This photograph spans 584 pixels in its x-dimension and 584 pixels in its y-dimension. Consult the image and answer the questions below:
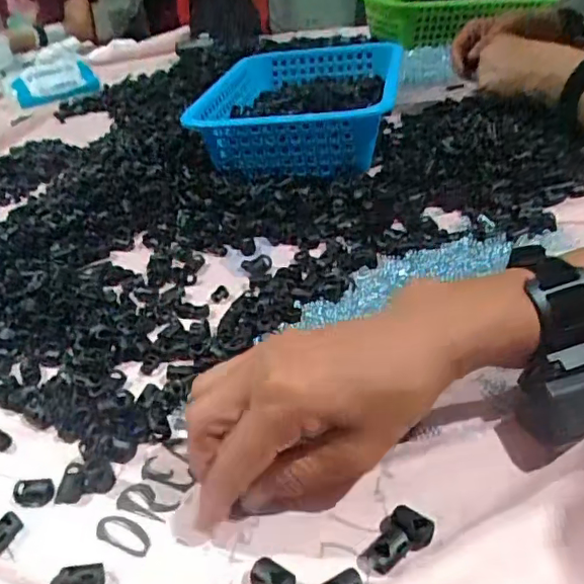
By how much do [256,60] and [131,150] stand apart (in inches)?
9.23

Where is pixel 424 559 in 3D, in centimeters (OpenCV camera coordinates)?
(6.2, 12.5, 26.1)

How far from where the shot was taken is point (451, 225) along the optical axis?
49.2 centimetres

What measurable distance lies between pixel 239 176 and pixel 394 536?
0.40 m

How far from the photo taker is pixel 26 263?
1.628 ft

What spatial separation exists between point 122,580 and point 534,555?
0.19 meters

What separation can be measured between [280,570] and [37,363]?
0.24 meters

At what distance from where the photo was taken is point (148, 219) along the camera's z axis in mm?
565

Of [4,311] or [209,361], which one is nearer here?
[209,361]

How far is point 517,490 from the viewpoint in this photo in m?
0.28

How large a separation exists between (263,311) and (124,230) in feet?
0.70

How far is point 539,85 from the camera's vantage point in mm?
591

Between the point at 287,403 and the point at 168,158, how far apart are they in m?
0.43

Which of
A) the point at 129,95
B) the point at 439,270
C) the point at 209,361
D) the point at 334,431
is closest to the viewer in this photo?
the point at 334,431

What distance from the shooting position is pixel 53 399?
360mm

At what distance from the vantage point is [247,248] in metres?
0.51

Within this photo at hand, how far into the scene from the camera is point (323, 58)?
75.1 centimetres

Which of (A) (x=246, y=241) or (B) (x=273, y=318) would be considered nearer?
(B) (x=273, y=318)

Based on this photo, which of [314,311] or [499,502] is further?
[314,311]

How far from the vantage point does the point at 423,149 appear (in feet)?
1.90

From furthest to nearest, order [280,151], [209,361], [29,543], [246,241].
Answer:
[280,151] > [246,241] > [209,361] > [29,543]

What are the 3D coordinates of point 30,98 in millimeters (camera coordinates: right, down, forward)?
(-430, -319, 926)

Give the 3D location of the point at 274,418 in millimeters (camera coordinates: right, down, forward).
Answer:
(-8, 56, 246)
